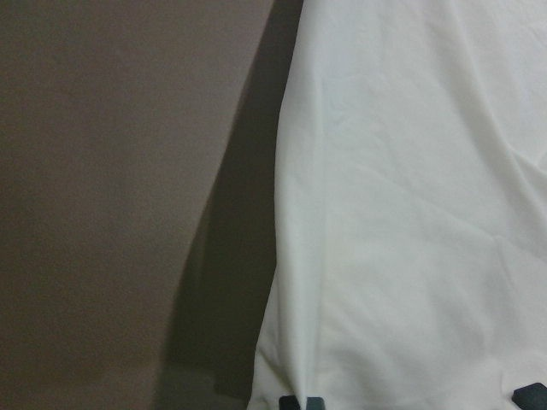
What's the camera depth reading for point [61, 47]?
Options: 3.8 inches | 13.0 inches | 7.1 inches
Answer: 7.1 inches
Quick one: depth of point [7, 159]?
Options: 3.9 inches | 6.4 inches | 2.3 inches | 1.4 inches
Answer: 6.4 inches
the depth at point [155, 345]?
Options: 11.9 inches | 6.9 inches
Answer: 6.9 inches
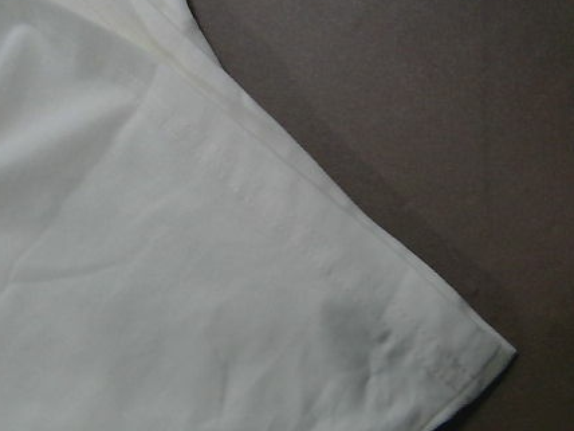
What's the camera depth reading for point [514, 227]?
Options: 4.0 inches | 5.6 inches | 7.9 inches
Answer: 7.9 inches
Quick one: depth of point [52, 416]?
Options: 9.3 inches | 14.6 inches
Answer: 9.3 inches
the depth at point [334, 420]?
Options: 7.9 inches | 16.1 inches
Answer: 7.9 inches
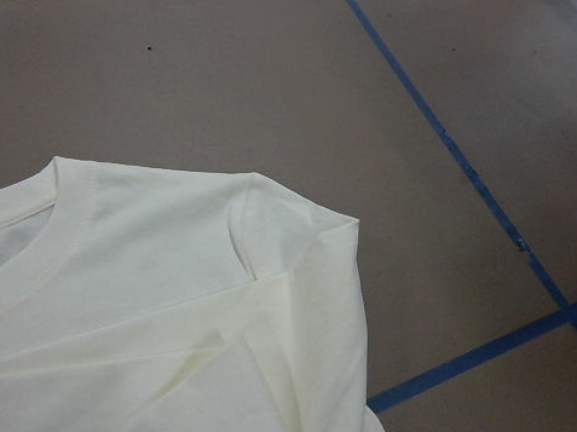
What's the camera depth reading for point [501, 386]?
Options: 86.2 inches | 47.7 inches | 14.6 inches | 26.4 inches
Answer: 14.6 inches
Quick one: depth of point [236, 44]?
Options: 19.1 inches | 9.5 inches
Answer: 19.1 inches
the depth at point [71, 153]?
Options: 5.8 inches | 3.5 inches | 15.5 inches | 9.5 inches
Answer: 15.5 inches
